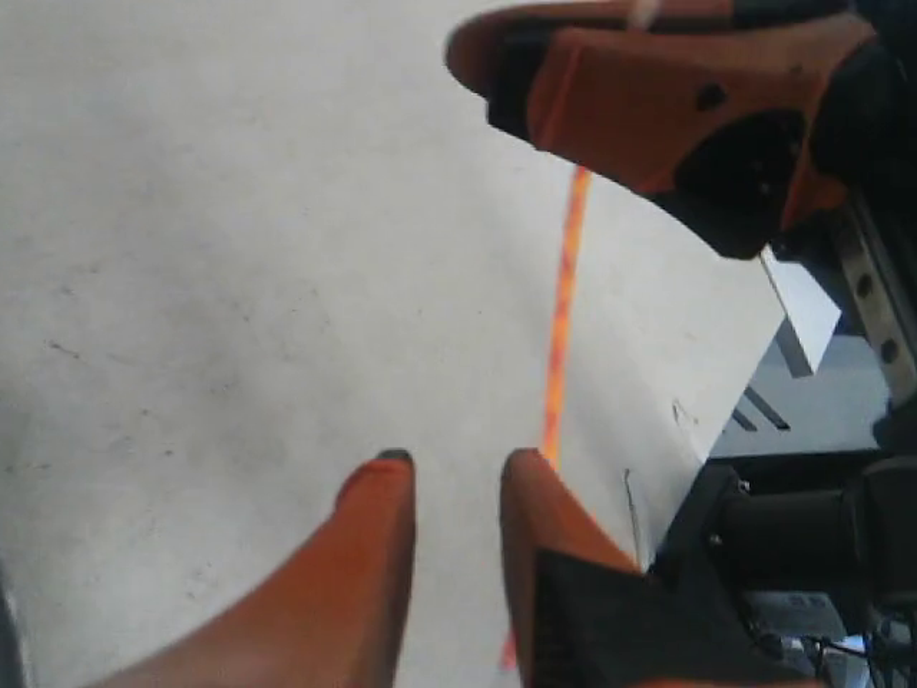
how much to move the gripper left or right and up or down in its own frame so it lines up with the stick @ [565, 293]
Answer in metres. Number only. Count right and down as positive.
0.066, 0.072
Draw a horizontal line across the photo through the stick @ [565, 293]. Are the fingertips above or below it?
below
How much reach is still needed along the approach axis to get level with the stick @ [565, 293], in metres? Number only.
0.315
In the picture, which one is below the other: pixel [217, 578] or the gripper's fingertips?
pixel [217, 578]
